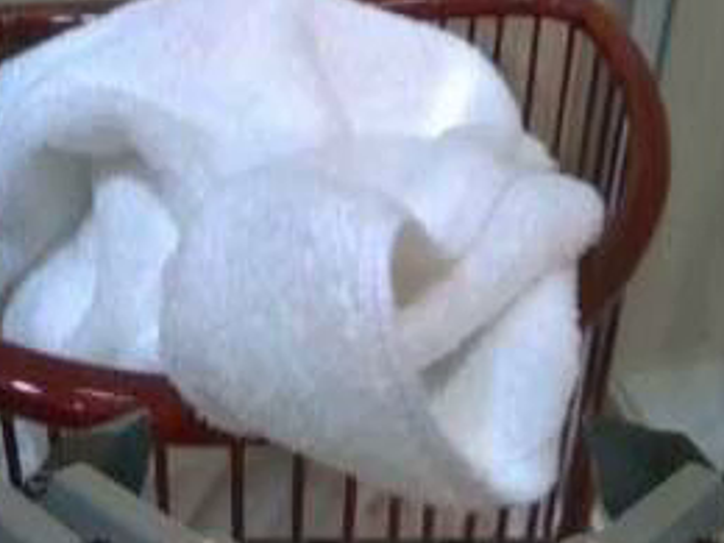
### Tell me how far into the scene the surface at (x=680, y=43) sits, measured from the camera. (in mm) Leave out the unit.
525

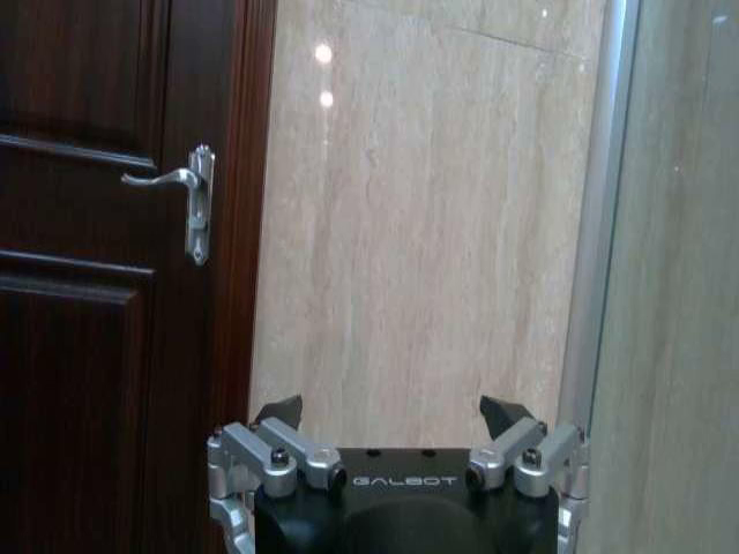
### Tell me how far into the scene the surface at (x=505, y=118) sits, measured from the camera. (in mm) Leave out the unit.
603

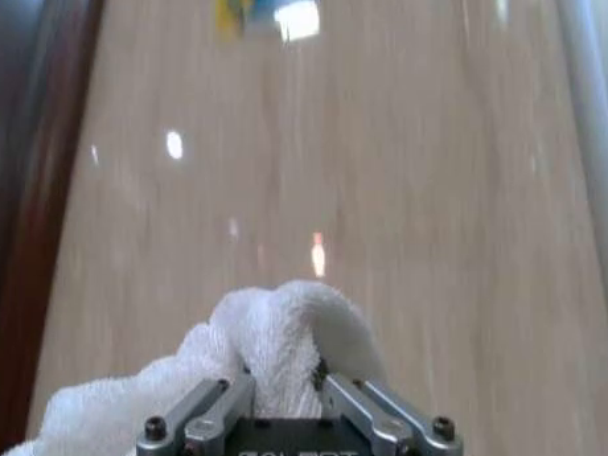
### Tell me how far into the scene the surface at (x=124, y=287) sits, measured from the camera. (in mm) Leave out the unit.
408

